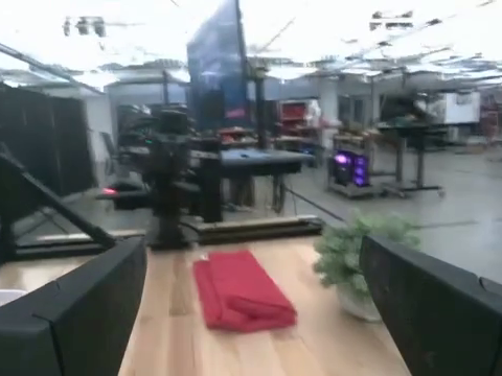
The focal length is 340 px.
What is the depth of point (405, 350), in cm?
8.5
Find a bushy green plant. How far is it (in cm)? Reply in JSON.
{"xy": [338, 271], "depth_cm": 43.5}
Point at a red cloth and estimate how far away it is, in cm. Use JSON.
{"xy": [247, 306], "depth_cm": 47.0}
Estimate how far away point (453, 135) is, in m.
4.876
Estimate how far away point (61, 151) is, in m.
4.272
